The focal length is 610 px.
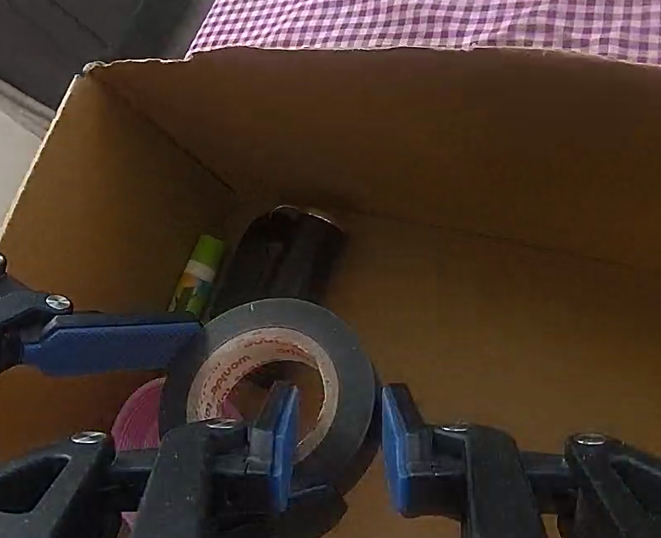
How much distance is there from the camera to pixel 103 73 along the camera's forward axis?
232mm

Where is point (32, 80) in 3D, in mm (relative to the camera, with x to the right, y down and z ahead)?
(-527, -328, 966)

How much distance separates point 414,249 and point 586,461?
0.565ft

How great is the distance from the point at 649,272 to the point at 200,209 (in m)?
0.205

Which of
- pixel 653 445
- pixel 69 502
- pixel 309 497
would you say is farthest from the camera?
pixel 653 445

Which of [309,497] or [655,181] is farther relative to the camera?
[655,181]

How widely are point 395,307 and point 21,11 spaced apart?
97.6cm

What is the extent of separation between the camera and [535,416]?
0.204m

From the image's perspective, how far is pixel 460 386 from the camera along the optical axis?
222 mm

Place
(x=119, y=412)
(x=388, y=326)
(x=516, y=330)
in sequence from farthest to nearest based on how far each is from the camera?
1. (x=119, y=412)
2. (x=388, y=326)
3. (x=516, y=330)

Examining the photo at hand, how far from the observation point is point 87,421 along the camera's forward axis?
273 millimetres

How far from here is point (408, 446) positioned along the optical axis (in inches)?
4.00

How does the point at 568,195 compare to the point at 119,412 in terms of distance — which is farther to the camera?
the point at 119,412

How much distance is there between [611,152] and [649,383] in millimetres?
85

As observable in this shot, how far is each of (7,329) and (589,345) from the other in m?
0.189

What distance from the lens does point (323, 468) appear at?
13.4cm

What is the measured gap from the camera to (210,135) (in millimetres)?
250

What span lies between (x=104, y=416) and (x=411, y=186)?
7.17 inches

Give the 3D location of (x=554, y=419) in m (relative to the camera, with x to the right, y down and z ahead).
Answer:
(0.077, 0.052, 0.200)

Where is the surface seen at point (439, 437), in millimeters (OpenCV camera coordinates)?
(19, 29, 102)

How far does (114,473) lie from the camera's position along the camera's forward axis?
0.087m

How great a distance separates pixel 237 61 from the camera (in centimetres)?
18.9

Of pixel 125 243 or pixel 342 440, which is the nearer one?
pixel 342 440
